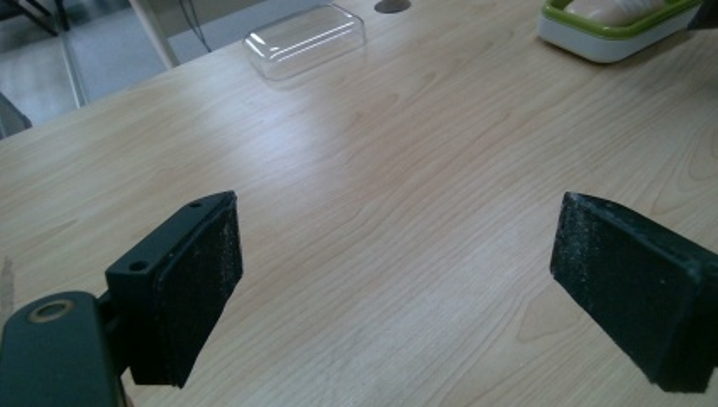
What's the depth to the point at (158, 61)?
approx. 218.2 cm
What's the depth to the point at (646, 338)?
approx. 7.2 cm
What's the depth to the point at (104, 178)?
approx. 33.4 cm
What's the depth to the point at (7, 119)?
approx. 151.6 cm
